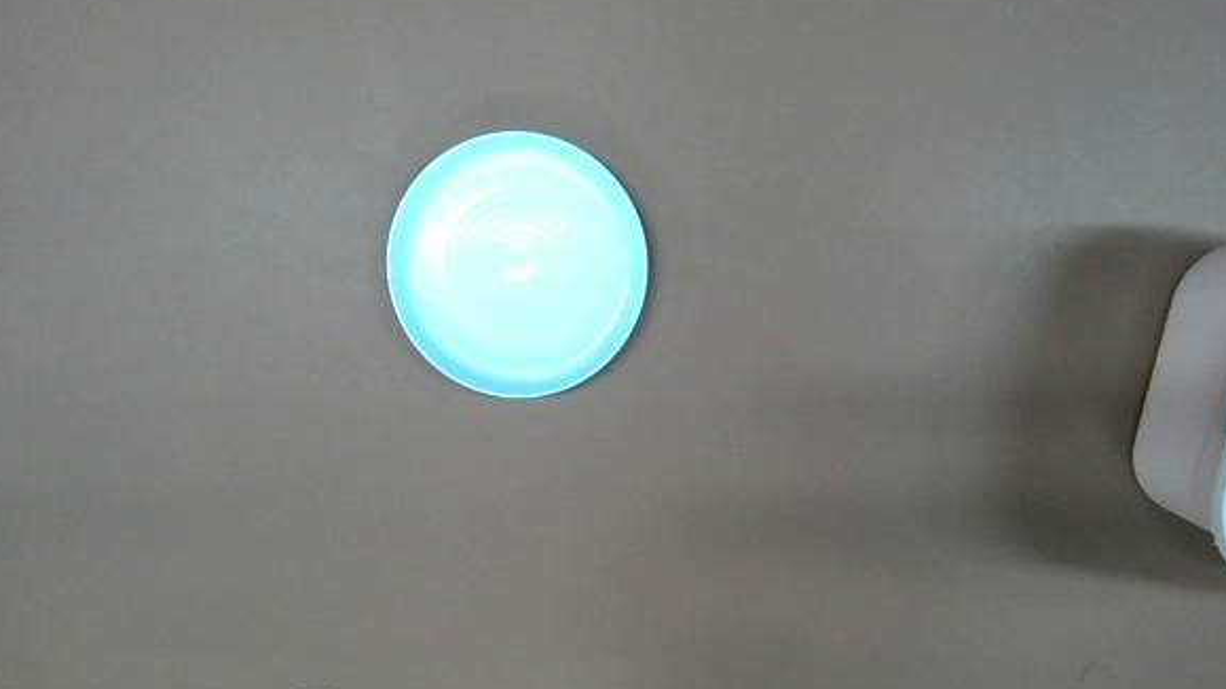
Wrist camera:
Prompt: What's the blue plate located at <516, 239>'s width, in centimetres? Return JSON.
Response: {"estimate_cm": 18.2}

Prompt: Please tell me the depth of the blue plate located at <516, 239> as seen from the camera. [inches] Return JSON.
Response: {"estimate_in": 22.9}

